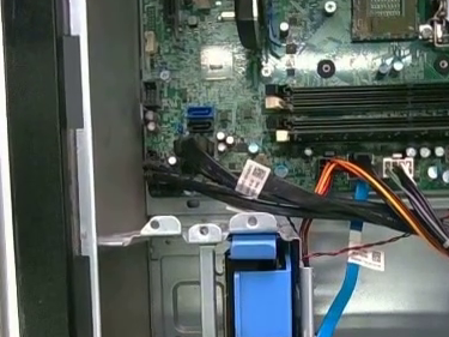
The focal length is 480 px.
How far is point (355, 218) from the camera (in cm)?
26.1
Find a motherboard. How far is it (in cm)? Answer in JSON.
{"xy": [292, 58], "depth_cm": 30.8}
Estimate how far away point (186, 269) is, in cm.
33.4
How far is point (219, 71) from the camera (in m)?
0.310
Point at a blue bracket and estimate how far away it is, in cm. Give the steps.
Position in the image: (262, 298)
Edge pixels: (234, 289), (292, 286)
Apparent size = √((292 - 234)² + (289 - 286)²) = 58 px
Physical size ≈ 2.1 cm
Depth = focal length · physical size / apparent size = 480 · 2.1 / 58 = 17.4 cm
